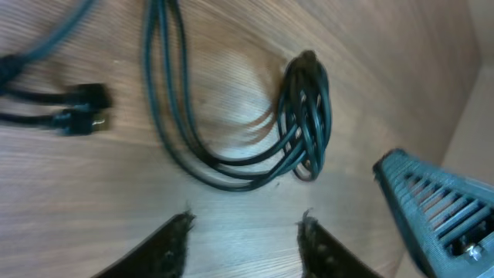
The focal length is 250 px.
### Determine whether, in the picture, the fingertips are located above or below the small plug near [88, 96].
In the picture, the fingertips are below the small plug near [88, 96].

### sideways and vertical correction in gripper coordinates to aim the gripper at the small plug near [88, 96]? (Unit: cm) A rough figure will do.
Move the gripper 9 centimeters to the left and 3 centimeters up.

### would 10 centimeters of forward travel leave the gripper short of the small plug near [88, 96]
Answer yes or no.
No.

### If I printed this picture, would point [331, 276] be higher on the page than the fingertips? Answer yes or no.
No.

